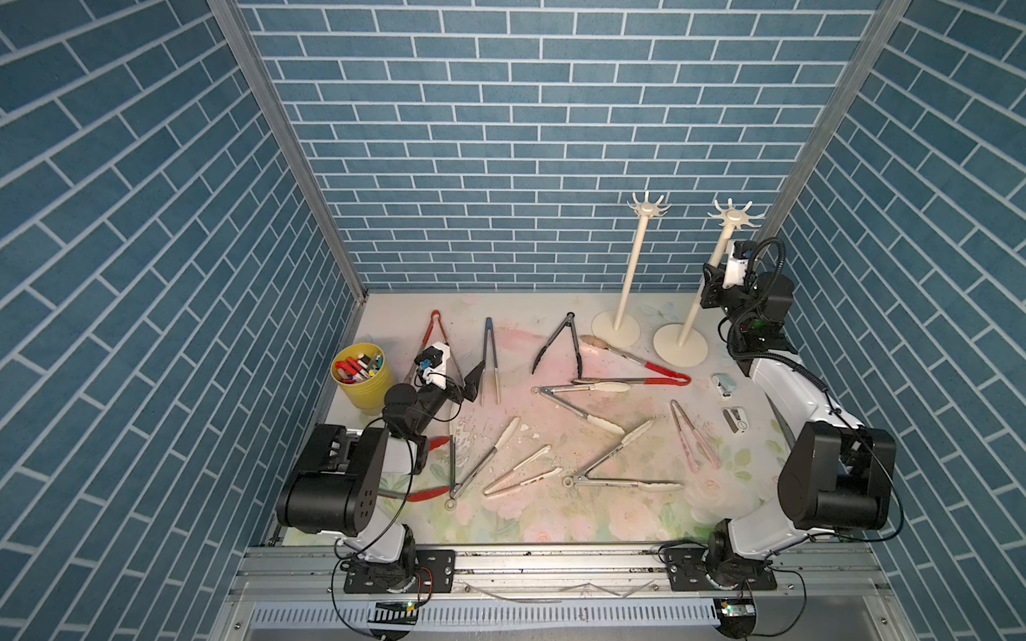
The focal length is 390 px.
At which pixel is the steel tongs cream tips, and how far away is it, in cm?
(603, 424), 92.4 cm
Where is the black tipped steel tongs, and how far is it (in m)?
(568, 320), 1.155 m
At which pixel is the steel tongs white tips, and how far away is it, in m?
(451, 505), 0.830 m
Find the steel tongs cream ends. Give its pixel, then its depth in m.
(583, 478), 0.849 m
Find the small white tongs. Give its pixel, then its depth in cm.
(491, 489), 85.1 cm
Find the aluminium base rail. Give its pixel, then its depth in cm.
(565, 589), 73.6 cm
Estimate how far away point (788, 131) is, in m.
0.895
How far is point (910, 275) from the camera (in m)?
0.692
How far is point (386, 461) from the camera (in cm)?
58.0
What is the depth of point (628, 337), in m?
1.127
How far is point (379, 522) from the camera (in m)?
0.577
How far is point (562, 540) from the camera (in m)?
0.789
